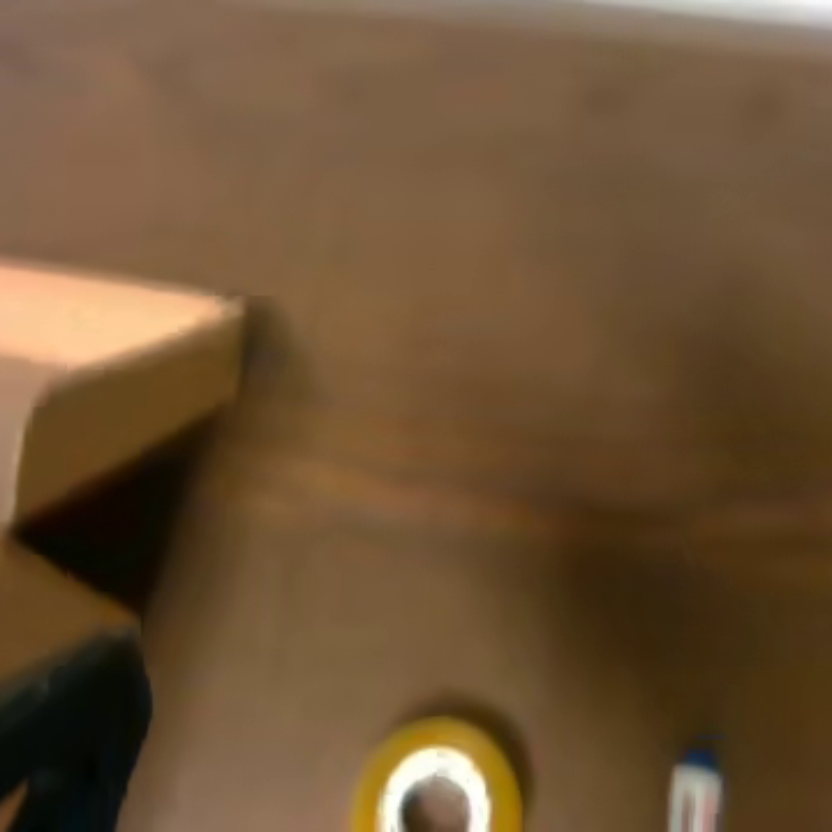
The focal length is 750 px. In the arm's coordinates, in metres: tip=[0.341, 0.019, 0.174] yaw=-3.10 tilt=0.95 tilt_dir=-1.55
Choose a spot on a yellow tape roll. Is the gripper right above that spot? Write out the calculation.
Yellow tape roll: pixel (435, 747)
Going straight down, the gripper lands at: (490, 780)
Error right in the picture ~ -0.018 m
Error up in the picture ~ 0.009 m
Picture right, in the arm's axes = (cos(yaw), sin(yaw)) = (cos(-3.10), sin(-3.10)) = (-0.999, -0.042)
Picture up, in the arm's axes = (-sin(yaw), cos(yaw)) = (0.042, -0.999)
Move = error right * picture right + error up * picture up = -0.018 * (-0.999, -0.042) + 0.009 * (0.042, -0.999) = (0.018, -0.008) m
Target = tip + move = (0.341, 0.019) + (0.018, -0.008) = (0.359, 0.011) m
Distance to move = sqrt(0.018**2 + (-0.008)**2) = 0.01970 m
Lined up (within 0.02 m)? 0.01970 < 0.02, so yes
